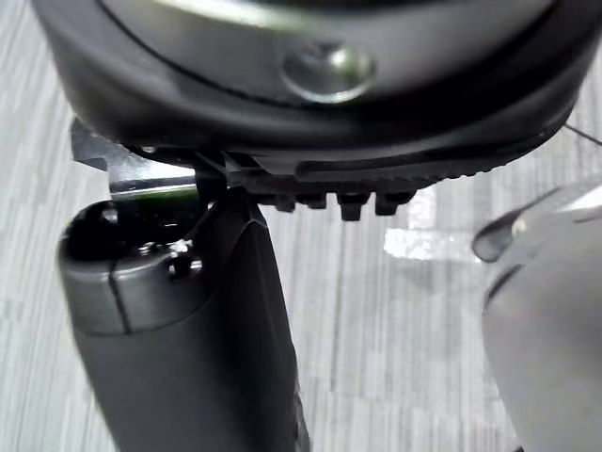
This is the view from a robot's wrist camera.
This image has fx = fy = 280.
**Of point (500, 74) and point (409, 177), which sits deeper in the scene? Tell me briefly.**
I think point (409, 177).

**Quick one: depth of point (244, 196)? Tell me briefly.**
Point (244, 196) sits about 2.8 inches away.

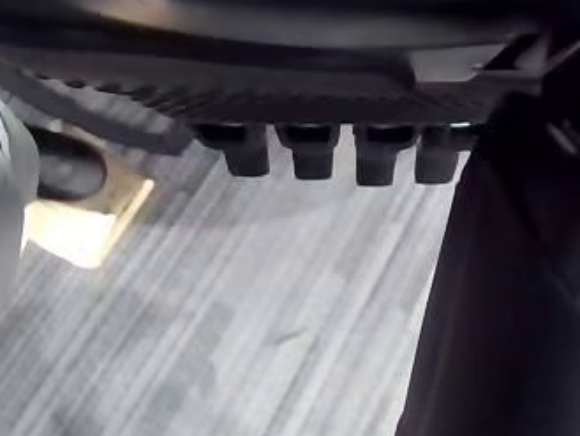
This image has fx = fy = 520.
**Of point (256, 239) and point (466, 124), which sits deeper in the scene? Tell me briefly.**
I think point (256, 239).

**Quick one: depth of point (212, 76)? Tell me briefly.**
Point (212, 76) sits about 2.6 inches away.

